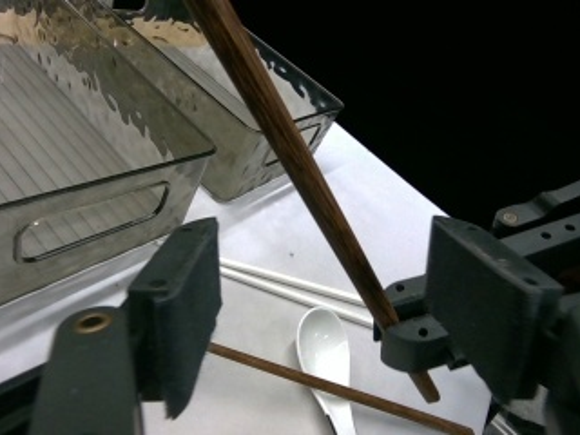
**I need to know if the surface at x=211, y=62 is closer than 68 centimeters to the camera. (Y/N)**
Y

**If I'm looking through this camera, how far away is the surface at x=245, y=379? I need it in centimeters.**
About 23.5 centimeters from the camera.

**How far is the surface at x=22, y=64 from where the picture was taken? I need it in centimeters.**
It's about 33.8 centimeters away.

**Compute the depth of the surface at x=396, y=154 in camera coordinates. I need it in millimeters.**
Roughly 1106 millimeters.

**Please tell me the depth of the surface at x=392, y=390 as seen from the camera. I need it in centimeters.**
Approximately 27.7 centimeters.

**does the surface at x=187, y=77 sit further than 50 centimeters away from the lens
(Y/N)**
N

